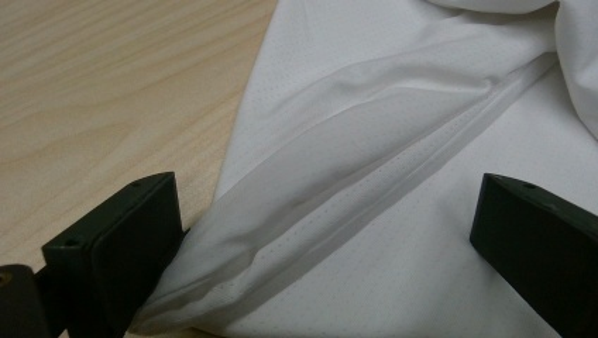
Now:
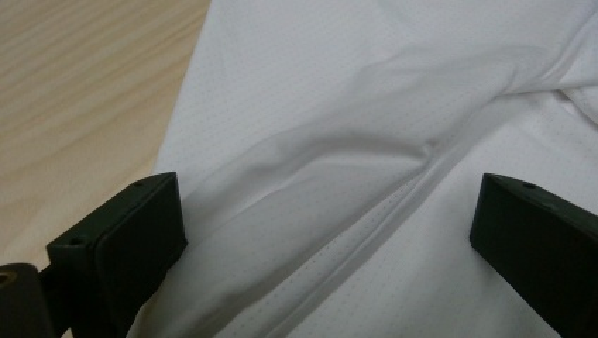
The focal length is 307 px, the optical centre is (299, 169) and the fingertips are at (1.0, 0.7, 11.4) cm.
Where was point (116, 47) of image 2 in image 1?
[197, 6]
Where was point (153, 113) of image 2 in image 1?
[232, 61]
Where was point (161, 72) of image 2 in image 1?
[239, 29]
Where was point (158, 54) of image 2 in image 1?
[236, 14]
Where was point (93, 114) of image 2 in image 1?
[177, 59]
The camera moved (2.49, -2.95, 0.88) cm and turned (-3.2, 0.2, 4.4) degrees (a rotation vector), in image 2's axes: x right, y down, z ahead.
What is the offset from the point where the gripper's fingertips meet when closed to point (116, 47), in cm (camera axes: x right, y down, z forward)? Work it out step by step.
Match in image 1: (197, 6)
Lens distortion: small
Corrected for the turn = (197, 6) rotated by (3.2, -0.2, -4.4) degrees = (179, -8)
Disparity in x = 179 - 116 = 63 px
Pixels from centre = 179 - 299 = -120 px
Depth = (focal length · move right - pixels from centre · move ahead) / disparity = (307 · 2.49 - (-120) · 0.88) / 63 = (764.43 - (-105.6)) / 63 = 870.03 / 63 = 13.8 cm
Right of the camera = (x - centre x) · depth / focal length = (116 - 299) · 13.8 / 307 = -8.2 cm
Down from the camera = (y - centre y) · depth / focal length = (47 - 169) · 13.8 / 307 = -5.5 cm
Offset = (right, down, depth) - fingertips = (-8.2, -5.5, 13.8) - (1.0, 0.7, 11.4) = (-9.2, -6.2, 2.4) cm
Between the fingers? no
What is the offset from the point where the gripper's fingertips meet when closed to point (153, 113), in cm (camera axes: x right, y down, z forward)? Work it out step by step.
Match in image 1: (232, 61)
Lens distortion: small
Corrected for the turn = (232, 61) rotated by (3.2, -0.2, -4.4) degrees = (221, 47)
Disparity in x = 221 - 153 = 68 px
Pixels from centre = 221 - 299 = -78 px
Depth = (focal length · move right - pixels from centre · move ahead) / disparity = (307 · 2.49 - (-78) · 0.88) / 68 = (764.43 - (-68.64)) / 68 = 833.07 / 68 = 12.3 cm
Right of the camera = (x - centre x) · depth / focal length = (153 - 299) · 12.3 / 307 = -5.8 cm
Down from the camera = (y - centre y) · depth / focal length = (113 - 169) · 12.3 / 307 = -2.2 cm
Offset = (right, down, depth) - fingertips = (-5.8, -2.2, 12.3) - (1.0, 0.7, 11.4) = (-6.8, -2.9, 0.9) cm
Between the fingers? no
